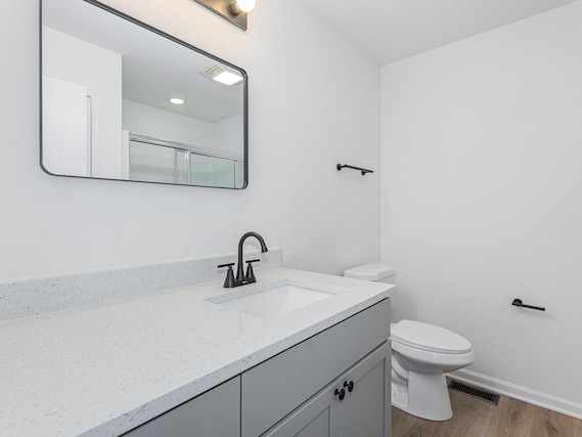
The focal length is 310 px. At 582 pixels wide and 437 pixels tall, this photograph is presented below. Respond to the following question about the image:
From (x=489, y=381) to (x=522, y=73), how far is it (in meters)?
2.02

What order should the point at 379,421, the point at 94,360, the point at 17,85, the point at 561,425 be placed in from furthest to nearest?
the point at 561,425
the point at 379,421
the point at 17,85
the point at 94,360

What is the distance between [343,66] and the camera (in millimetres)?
2105

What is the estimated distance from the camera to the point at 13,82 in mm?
855

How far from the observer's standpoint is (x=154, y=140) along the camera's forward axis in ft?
3.76

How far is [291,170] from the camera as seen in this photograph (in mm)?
1690

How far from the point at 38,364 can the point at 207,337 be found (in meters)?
0.31

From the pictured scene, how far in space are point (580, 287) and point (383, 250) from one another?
1.21 metres

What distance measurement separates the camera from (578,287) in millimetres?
1767

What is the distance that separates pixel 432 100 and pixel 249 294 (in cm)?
202

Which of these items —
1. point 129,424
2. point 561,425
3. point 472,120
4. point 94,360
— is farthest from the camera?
point 472,120

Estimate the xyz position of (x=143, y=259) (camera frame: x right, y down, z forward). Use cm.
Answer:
(-53, 15, 111)

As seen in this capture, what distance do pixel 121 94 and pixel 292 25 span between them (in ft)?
3.60

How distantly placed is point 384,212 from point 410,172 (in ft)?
1.24

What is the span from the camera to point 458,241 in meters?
2.18

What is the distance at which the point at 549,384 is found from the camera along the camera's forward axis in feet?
6.06

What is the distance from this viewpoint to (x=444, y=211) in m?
2.24

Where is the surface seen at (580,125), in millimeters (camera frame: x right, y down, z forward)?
(1682, -541, 1764)

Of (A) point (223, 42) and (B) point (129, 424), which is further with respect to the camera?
(A) point (223, 42)

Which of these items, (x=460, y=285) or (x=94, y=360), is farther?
(x=460, y=285)

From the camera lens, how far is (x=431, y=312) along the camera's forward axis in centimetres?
230

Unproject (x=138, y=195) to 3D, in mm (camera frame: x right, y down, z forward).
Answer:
(-542, -80, 1098)
